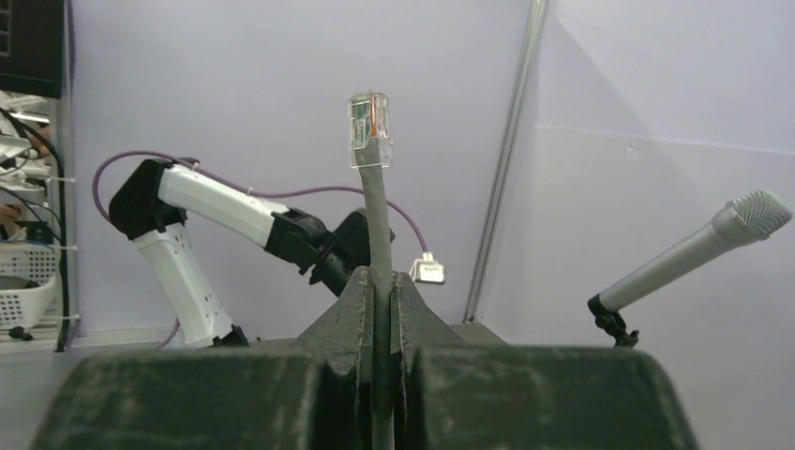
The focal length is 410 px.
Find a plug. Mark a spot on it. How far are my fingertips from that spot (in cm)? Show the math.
Where the fingertips would meet: at (384, 279), depth ≈ 14.9 cm
Plug: at (426, 272), depth ≈ 55.8 cm
Ahead = object depth - fingertip depth = 55.8 - 14.9 = 40.9 cm
Right of the fingertips ≈ 4.9 cm
Down from the fingertips ≈ 4.0 cm
Total distance = √(ahead² + right² + down²) = √(40.9² + 4.9² + 4.0²) = 41.4 cm
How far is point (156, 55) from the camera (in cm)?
75.8
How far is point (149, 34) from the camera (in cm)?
74.5
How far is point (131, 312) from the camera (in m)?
0.865
